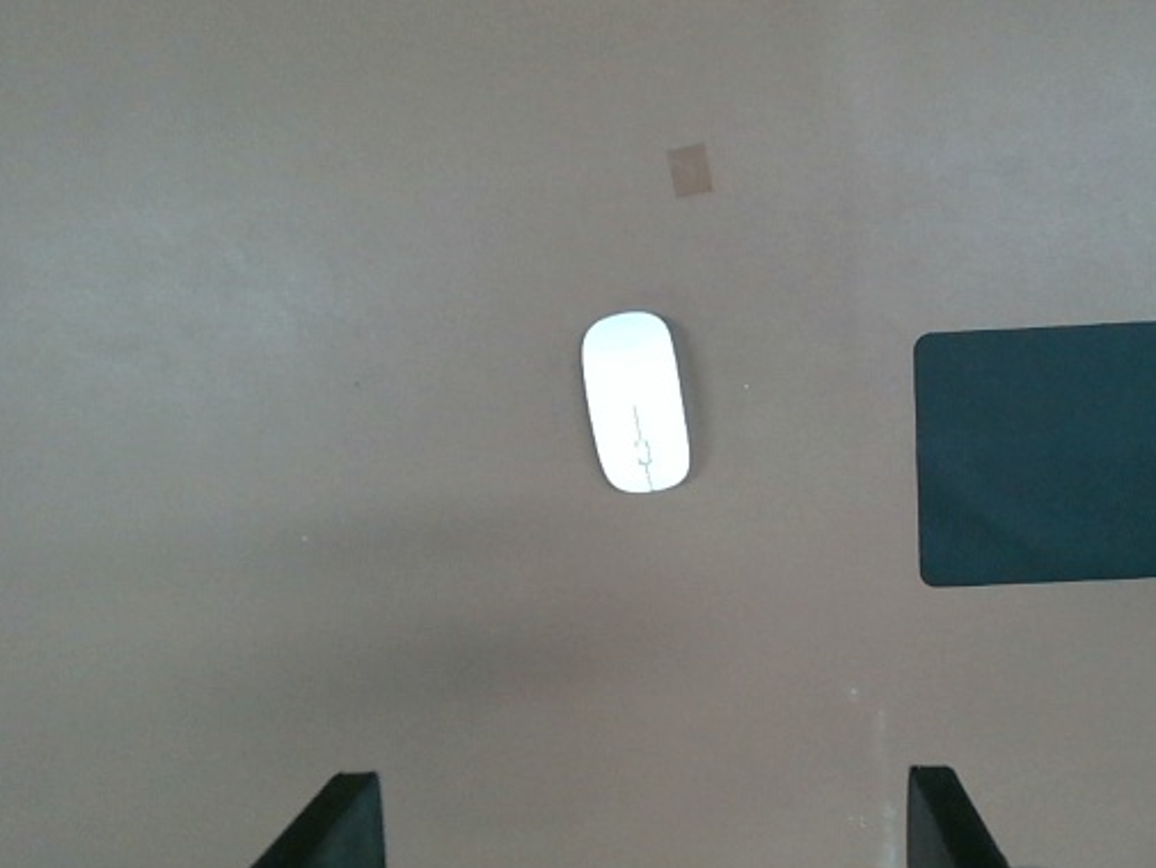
Operator: Please work out how wide the white mouse is. Measure in centimeters.
Robot: 5.9 cm
Operator: How far into the scene is the white mouse, counting from the camera in centimeters?
Robot: Estimated at 55.4 cm.
Operator: Roughly how long would you say the white mouse is in centimeters?
Robot: Best guess, 11.2 cm.
